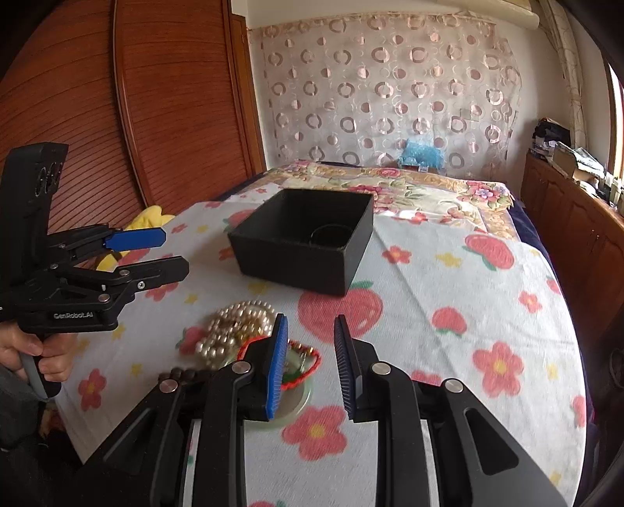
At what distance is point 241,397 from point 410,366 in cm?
14.3

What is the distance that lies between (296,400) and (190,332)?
0.133 m

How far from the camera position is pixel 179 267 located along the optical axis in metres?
0.148

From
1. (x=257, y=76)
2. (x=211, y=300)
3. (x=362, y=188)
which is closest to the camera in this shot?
(x=211, y=300)

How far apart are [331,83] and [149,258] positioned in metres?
2.034

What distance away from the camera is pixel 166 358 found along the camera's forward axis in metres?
0.186

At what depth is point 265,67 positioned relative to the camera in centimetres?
167.5

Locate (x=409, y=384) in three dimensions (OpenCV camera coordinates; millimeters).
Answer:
(32, 39, 66)

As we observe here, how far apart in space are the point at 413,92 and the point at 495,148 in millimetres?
803

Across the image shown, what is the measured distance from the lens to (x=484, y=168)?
1499 mm

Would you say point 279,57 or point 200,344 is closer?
point 200,344

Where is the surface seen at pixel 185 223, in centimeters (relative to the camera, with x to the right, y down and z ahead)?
(-24.4, -7.7, 41.9)

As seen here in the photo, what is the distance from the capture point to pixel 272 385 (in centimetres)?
7.3

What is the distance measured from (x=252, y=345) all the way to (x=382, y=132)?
6.907 feet

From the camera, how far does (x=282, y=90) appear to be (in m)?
1.789

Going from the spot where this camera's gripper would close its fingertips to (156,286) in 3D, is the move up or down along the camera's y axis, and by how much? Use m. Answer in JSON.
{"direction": "up", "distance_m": 0.022}

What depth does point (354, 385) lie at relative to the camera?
0.234 ft

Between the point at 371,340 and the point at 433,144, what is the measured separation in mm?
2041

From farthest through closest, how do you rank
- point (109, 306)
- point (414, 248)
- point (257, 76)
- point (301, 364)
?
point (257, 76) → point (414, 248) → point (301, 364) → point (109, 306)

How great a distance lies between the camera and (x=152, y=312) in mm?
237

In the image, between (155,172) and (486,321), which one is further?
(155,172)

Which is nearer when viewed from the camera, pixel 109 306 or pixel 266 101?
pixel 109 306

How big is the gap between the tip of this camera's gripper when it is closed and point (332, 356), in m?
0.066

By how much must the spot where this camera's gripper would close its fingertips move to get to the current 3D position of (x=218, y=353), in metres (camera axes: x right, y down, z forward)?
(-0.077, 0.037, 0.047)

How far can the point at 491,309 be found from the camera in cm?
18.7

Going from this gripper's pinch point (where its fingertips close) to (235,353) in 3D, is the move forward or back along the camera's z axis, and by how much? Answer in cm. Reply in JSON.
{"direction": "forward", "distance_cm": 4.7}

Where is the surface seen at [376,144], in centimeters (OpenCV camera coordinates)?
(56.7, -102.0, 183.6)
